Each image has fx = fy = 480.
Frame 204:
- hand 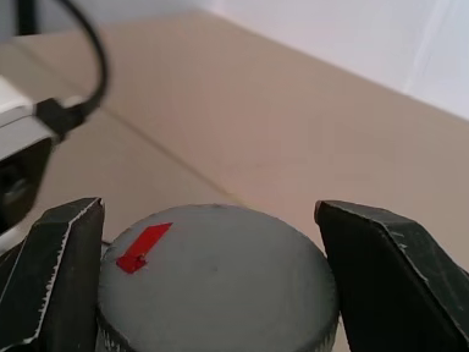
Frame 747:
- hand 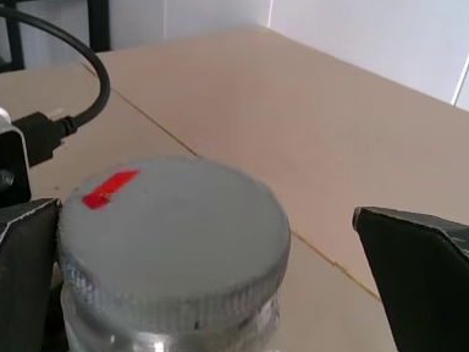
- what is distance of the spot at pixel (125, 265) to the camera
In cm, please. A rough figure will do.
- Maybe 8 centimetres.
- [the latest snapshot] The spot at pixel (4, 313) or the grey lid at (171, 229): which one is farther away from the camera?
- The grey lid at (171, 229), I'd say.
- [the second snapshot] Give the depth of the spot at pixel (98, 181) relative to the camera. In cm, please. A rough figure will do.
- I'd say 11 centimetres.
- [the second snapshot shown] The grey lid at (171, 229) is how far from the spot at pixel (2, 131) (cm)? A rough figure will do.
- Looks like 9 centimetres.
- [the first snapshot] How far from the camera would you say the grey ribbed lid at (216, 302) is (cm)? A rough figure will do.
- Roughly 9 centimetres.
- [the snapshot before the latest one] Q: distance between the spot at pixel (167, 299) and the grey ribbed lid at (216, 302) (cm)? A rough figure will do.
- It's about 1 centimetre.
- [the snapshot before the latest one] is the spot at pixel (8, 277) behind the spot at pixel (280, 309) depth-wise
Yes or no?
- No
